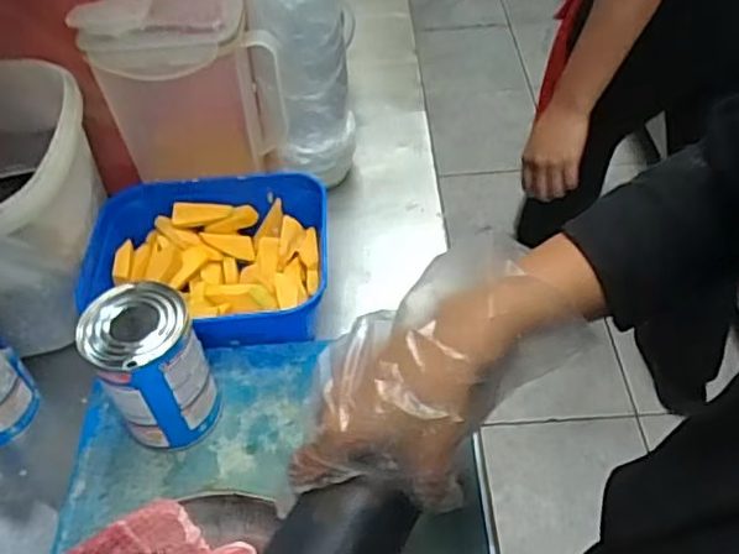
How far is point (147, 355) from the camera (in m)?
0.486
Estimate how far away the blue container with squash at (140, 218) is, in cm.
63.2
